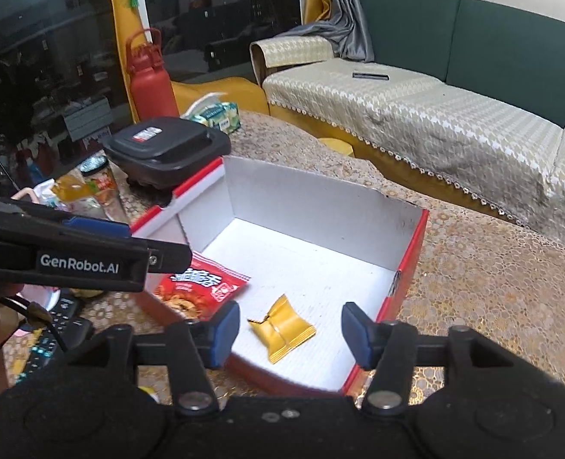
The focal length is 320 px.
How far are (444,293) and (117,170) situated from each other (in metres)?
0.706

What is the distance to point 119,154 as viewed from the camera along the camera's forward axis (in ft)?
1.713

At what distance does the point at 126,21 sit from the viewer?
2.955 ft

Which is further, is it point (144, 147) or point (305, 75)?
point (305, 75)

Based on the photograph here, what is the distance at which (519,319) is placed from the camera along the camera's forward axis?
0.977 feet

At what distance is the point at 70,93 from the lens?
1.746 meters

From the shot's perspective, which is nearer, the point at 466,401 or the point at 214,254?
the point at 466,401

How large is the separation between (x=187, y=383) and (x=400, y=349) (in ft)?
0.181

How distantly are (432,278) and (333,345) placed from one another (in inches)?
6.15

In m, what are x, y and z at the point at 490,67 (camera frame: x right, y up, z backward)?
(0.923, 0.733, -1.076)

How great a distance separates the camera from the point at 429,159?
3.133 ft

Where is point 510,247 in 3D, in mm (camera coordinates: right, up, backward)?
(337, -25, -388)

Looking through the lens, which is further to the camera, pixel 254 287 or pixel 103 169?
pixel 103 169

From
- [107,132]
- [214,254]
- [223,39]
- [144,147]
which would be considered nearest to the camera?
[214,254]

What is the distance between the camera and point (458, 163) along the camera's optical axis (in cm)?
87.4

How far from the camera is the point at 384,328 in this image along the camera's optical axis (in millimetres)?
99

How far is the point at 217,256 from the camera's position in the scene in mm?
436

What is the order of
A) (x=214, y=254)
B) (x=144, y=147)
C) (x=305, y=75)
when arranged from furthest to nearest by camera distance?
1. (x=305, y=75)
2. (x=144, y=147)
3. (x=214, y=254)

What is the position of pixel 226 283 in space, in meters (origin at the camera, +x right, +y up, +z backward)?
(-0.065, -0.062, -0.361)

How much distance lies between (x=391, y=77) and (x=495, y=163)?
2.303 feet

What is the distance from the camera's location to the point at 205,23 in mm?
1726

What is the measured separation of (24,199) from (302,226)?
1.692ft

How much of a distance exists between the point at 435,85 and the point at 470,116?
15.98 inches
